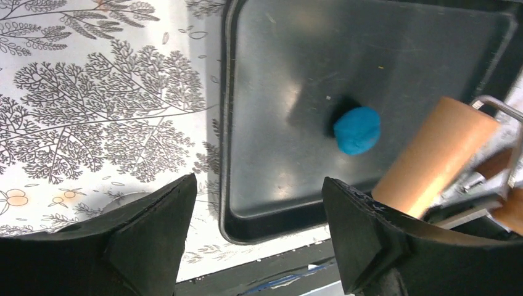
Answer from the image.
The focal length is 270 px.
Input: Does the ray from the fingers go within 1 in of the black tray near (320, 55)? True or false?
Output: false
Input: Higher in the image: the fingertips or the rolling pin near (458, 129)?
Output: The rolling pin near (458, 129) is higher in the image.
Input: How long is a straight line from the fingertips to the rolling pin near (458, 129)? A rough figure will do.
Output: The gap from the gripper tips to the rolling pin near (458, 129) is around 5 in.
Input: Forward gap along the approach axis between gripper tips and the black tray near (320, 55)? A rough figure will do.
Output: In the pointing direction, the distance still to close between the jaws and the black tray near (320, 55) is 5 in.
